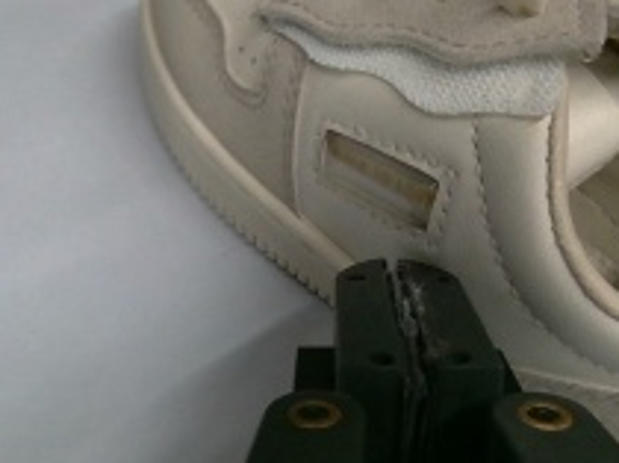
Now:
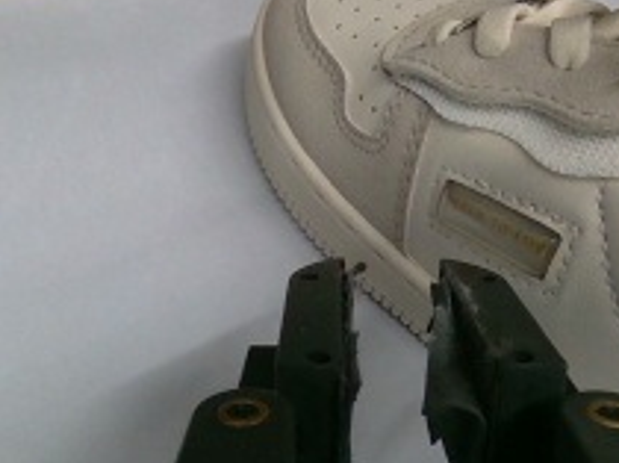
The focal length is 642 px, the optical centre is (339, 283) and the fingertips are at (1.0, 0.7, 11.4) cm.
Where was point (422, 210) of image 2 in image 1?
[308, 166]
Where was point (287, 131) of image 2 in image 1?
[176, 93]
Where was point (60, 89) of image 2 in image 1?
out of view
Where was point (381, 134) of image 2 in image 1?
[261, 86]
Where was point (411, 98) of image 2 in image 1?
[286, 45]
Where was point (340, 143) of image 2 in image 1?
[225, 100]
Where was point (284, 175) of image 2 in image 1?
[179, 141]
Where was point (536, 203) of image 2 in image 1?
[413, 148]
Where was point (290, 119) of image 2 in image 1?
[178, 81]
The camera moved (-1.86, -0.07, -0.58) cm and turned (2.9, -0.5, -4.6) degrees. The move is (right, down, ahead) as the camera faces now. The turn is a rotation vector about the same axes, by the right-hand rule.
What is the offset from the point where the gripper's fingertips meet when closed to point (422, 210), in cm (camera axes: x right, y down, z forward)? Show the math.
Same point in image 1: (308, 166)
Lens distortion: small
With the camera's turn undone = (308, 166) rotated by (-2.9, 0.5, 4.6) degrees = (322, 197)
Disparity in x = 322 - 422 = -100 px
Pixels from centre = 322 - 339 = -17 px
Depth = (focal length * move right - pixels from centre * move ahead) / disparity = (642 * (-1.86) - (-17) * (-0.58)) / (-100) = (-1194.12 - 9.86) / (-100) = -1203.98 / (-100) = 12.0 cm
Right of the camera = (x - centre x) * depth / focal length = (422 - 339) * 12.0 / 642 = 1.6 cm
Down from the camera = (y - centre y) * depth / focal length = (210 - 283) * 12.0 / 642 = -1.4 cm
Offset = (right, down, depth) - fingertips = (1.6, -1.4, 12.0) - (1.0, 0.7, 11.4) = (0.6, -2.1, 0.6) cm
Between the fingers? no
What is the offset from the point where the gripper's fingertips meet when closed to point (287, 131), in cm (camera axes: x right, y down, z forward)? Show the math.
Same point in image 1: (176, 93)
Lens distortion: small
With the camera's turn undone = (176, 93) rotated by (-2.9, 0.5, 4.6) degrees = (198, 116)
Disparity in x = 198 - 287 = -89 px
Pixels from centre = 198 - 339 = -141 px
Depth = (focal length * move right - pixels from centre * move ahead) / disparity = (642 * (-1.86) - (-141) * (-0.58)) / (-89) = (-1194.12 - 81.78) / (-89) = -1275.9 / (-89) = 14.3 cm
Right of the camera = (x - centre x) * depth / focal length = (287 - 339) * 14.3 / 642 = -1.2 cm
Down from the camera = (y - centre y) * depth / focal length = (131 - 283) * 14.3 / 642 = -3.4 cm
Offset = (right, down, depth) - fingertips = (-1.2, -3.4, 14.3) - (1.0, 0.7, 11.4) = (-2.2, -4.1, 2.9) cm
Between the fingers? no
